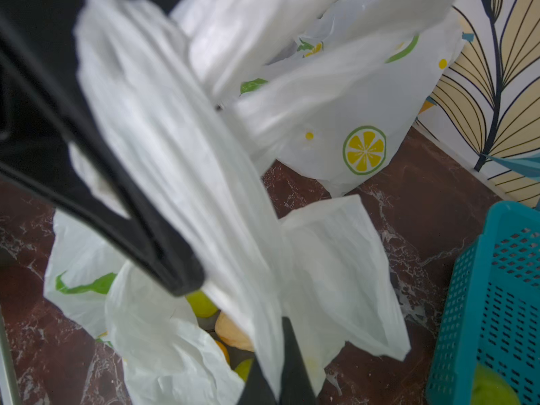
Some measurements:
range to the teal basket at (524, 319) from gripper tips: 42.0 centimeters
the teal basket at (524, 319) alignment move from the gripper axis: 34.1 centimeters right, then 19.2 centimeters down
